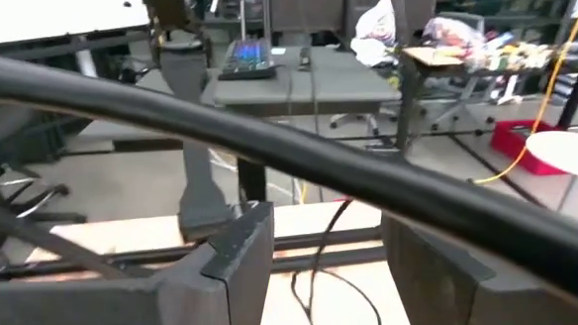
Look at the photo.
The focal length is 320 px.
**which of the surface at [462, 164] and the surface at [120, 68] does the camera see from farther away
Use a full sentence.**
Measured from the camera, the farther of the surface at [462, 164] and the surface at [120, 68] is the surface at [120, 68].

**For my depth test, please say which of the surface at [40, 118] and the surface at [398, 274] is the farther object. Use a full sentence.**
Checking the surface at [40, 118] against the surface at [398, 274], the farther from the camera turns out to be the surface at [40, 118].

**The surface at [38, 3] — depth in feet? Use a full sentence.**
The estimated depth of the surface at [38, 3] from the camera is 6.9 ft.

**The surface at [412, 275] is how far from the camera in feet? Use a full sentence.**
The picture puts the surface at [412, 275] at a depth of 0.3 ft.

